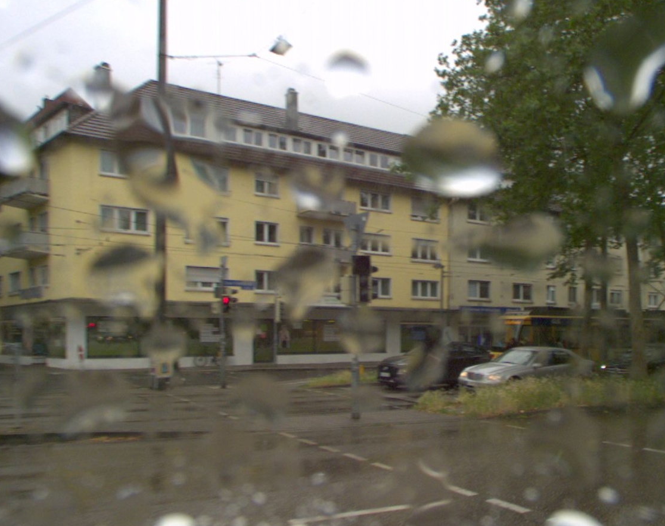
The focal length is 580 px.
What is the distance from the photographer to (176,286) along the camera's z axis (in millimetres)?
31112

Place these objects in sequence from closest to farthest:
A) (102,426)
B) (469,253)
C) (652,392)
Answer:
(102,426)
(652,392)
(469,253)

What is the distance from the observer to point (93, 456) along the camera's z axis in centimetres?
748

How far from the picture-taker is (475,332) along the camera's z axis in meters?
45.9

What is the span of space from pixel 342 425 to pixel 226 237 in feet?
77.6

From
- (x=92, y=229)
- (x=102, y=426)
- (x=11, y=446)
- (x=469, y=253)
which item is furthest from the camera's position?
(x=469, y=253)

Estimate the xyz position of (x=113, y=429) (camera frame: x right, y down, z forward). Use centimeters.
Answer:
(-345, 259, 903)

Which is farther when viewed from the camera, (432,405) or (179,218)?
(179,218)

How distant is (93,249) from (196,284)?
534 centimetres

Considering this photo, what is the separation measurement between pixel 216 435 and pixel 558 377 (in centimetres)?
883

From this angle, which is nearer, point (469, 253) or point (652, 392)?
point (652, 392)

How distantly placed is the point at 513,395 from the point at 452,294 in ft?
92.4

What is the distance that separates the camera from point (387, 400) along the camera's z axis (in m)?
14.6

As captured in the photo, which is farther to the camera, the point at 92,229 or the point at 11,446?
the point at 92,229

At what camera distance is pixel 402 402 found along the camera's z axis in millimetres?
14439

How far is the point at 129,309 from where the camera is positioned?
1173 inches

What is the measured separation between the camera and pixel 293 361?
111ft

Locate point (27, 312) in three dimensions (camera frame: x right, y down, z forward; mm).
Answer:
(-16870, 2792, 32764)

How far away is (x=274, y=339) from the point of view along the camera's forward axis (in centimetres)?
3334

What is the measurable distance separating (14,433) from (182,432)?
7.89 feet

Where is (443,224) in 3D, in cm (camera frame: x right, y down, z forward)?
(772, -255, 4034)

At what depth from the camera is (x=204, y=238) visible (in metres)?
32.2

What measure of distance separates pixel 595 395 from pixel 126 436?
10.2 metres
